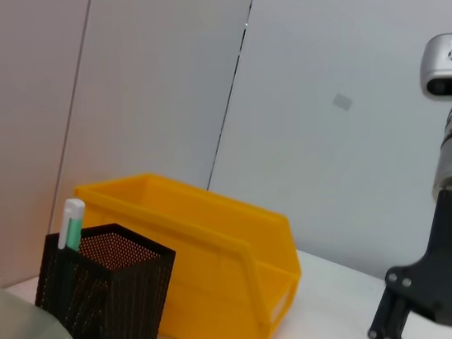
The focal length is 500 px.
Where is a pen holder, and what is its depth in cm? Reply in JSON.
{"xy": [103, 308], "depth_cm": 35.4}
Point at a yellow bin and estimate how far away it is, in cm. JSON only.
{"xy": [207, 266], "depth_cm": 45.6}
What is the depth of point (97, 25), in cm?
52.0
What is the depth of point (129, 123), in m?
0.63
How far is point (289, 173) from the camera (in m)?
0.89
